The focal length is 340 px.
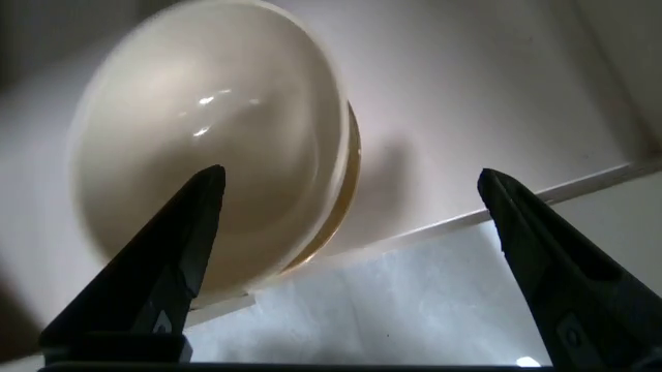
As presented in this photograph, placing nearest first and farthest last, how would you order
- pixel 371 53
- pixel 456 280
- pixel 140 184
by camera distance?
1. pixel 140 184
2. pixel 371 53
3. pixel 456 280

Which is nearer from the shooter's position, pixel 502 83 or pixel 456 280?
pixel 502 83

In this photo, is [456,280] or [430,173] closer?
[430,173]

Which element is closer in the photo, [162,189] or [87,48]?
[162,189]

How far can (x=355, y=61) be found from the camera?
0.831ft

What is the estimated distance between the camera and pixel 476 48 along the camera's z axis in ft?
0.776

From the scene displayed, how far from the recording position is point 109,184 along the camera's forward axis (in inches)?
6.93

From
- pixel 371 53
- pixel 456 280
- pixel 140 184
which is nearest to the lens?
pixel 140 184

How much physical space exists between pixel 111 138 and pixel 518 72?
0.250 metres

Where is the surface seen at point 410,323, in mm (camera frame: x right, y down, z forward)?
(140, 236, 577)

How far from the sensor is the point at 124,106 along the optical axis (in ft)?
0.580

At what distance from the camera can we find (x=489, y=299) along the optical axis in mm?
551

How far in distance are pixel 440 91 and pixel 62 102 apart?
0.331 meters

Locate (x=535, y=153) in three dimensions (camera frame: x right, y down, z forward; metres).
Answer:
(0.128, -0.020, 0.208)

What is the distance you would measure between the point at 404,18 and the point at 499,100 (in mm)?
94

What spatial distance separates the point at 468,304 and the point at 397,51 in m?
0.462

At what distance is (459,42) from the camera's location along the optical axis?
0.789 feet

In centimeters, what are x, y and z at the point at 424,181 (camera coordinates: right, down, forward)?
(6.3, -0.3, 22.1)

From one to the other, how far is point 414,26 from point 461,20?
0.110ft

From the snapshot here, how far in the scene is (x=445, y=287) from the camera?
1.869 feet

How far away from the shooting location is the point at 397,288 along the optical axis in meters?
0.590

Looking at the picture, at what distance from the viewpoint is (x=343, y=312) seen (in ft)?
2.039

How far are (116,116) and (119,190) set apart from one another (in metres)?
0.039
